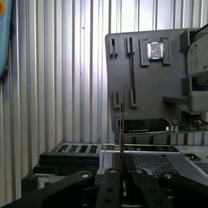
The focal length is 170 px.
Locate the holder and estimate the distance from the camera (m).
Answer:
(153, 86), 0.367 m

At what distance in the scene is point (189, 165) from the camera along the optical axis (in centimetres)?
26.5

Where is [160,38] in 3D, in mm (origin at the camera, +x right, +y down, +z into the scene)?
(121, -138, 358)

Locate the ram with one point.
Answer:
(122, 126)

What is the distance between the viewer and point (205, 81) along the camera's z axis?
0.295 metres

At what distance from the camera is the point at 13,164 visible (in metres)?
0.397

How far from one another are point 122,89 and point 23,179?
0.802 feet

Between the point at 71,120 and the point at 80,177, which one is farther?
the point at 71,120

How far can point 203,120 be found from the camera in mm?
303

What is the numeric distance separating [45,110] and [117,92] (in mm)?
166

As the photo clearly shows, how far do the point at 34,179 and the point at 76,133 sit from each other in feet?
0.562

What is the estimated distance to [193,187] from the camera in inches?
3.44

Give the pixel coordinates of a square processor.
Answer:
(154, 50)

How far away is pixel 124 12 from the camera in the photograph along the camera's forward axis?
36.7 centimetres

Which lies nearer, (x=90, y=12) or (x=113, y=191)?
(x=113, y=191)

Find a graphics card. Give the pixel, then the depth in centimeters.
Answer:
(148, 127), 30.5 centimeters

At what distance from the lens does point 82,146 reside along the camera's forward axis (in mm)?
363

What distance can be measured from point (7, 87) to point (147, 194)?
39.4cm

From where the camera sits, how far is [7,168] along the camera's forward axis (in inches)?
15.67

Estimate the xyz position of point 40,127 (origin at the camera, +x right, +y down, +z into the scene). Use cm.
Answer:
(-14.2, 5.4, 38.9)

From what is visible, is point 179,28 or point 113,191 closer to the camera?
point 113,191
